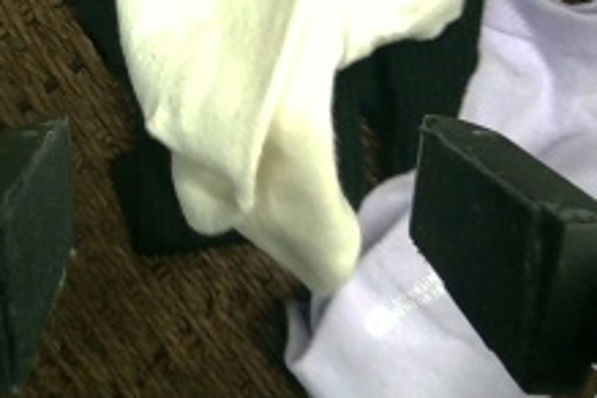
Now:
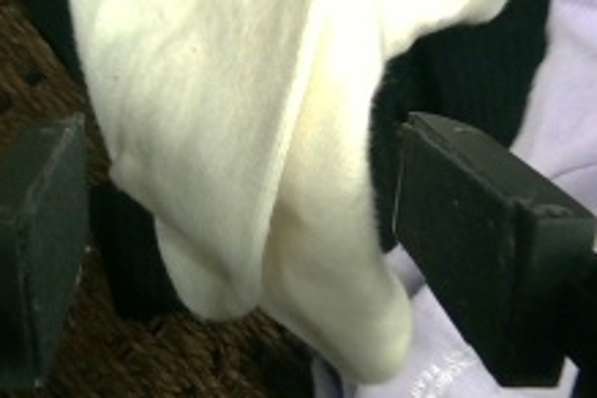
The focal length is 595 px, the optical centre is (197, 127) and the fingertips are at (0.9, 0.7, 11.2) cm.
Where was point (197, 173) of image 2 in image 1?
[213, 117]
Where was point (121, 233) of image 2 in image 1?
[142, 184]
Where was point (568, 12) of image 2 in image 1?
[496, 38]
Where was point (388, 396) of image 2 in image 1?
[346, 326]
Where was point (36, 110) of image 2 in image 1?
[77, 92]
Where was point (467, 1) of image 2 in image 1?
[414, 21]
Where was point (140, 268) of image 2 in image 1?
[157, 214]
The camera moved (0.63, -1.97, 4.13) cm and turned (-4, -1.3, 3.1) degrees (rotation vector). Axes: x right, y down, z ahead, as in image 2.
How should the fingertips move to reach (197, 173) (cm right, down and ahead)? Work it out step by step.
In image 1: (213, 117)
Lens distortion: small
Without the rotation = (213, 117) rotated by (4, 1.3, -3.1) degrees = (225, 74)
Shift in y = 74 - 173 = -99 px
Pixels from centre = 74 - 127 = -53 px
Depth = (focal length * move down - pixels from centre * move ahead) / shift = (595 * (-1.97) - (-53) * 4.13) / (-99) = (-1172.15 - (-218.89)) / (-99) = -953.26 / (-99) = 9.6 cm
Right of the camera = (x - centre x) * depth / focal length = (197 - 197) * 9.6 / 595 = 0.0 cm
Down from the camera = (y - centre y) * depth / focal length = (173 - 127) * 9.6 / 595 = 0.7 cm
From the fingertips = (right, down, depth) - fingertips = (0.0, 0.7, 9.6) - (0.9, 0.7, 11.2) = (-0.9, 0.0, -1.6) cm
Would closing now pinch that exact spot? yes
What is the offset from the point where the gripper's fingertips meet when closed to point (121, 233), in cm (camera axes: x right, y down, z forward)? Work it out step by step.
In image 1: (142, 184)
Lens distortion: small
Without the rotation = (142, 184) rotated by (4, 1.3, -3.1) degrees = (158, 145)
Shift in y = 145 - 233 = -88 px
Pixels from centre = 145 - 127 = 18 px
Depth = (focal length * move down - pixels from centre * move ahead) / shift = (595 * (-1.97) - 18 * 4.13) / (-88) = (-1172.15 - 74.34) / (-88) = -1246.49 / (-88) = 14.2 cm
Right of the camera = (x - centre x) * depth / focal length = (121 - 197) * 14.2 / 595 = -1.8 cm
Down from the camera = (y - centre y) * depth / focal length = (233 - 127) * 14.2 / 595 = 2.5 cm
From the fingertips = (right, down, depth) - fingertips = (-1.8, 2.5, 14.2) - (0.9, 0.7, 11.2) = (-2.7, 1.8, 3.0) cm
Would closing now pinch that exact spot? no
